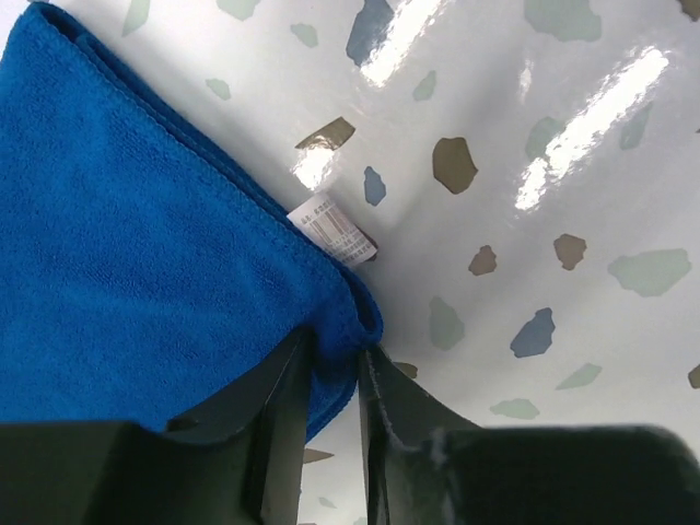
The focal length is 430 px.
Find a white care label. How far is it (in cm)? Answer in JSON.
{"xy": [319, 218], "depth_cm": 13.6}
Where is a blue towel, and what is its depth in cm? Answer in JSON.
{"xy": [156, 273], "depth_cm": 14.6}
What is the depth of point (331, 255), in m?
0.14
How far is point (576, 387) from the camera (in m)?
0.14
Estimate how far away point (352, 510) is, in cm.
5.6
